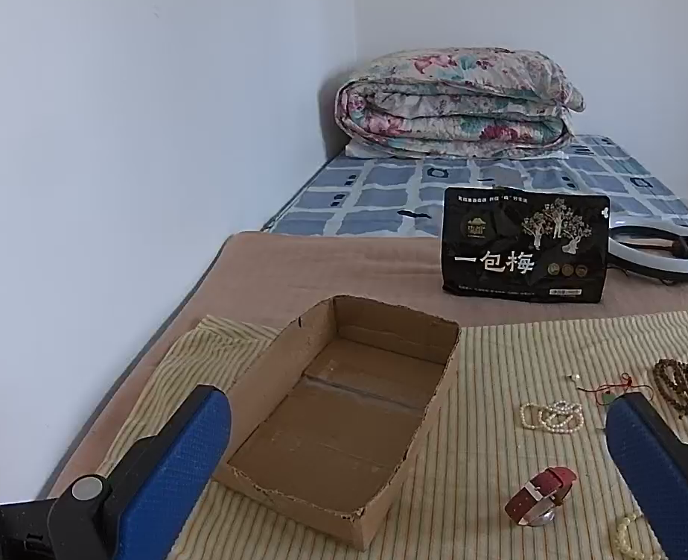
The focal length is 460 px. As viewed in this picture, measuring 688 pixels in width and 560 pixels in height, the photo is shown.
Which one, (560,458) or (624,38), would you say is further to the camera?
(624,38)

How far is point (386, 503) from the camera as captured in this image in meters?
0.336

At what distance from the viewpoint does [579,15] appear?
4.525 feet

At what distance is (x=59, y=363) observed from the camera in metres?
0.447

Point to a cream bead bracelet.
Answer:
[634, 538]

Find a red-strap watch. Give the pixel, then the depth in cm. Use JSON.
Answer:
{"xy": [540, 495], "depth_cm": 29.5}

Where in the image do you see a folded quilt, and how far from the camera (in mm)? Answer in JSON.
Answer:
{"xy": [457, 106], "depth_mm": 1248}

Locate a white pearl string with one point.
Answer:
(552, 415)

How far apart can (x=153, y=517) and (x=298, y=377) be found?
434 mm

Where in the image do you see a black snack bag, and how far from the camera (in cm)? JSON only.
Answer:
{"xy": [524, 256], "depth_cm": 59.6}

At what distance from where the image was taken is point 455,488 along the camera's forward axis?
0.368 meters

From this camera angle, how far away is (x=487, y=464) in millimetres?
382

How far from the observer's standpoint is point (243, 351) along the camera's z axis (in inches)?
22.10

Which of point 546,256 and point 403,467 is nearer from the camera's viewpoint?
point 403,467

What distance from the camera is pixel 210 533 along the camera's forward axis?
1.136ft

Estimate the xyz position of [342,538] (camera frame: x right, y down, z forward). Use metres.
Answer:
(-0.008, 0.199, 0.316)

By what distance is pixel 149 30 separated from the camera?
53.8cm

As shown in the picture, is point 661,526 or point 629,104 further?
point 629,104

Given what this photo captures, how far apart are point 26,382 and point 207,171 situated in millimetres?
474

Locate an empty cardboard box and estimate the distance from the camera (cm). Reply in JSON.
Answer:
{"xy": [338, 426], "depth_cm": 44.1}

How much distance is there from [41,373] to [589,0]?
1.944 m

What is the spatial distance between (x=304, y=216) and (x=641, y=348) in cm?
72.9

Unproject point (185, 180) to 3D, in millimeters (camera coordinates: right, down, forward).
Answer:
(-255, -154, 688)
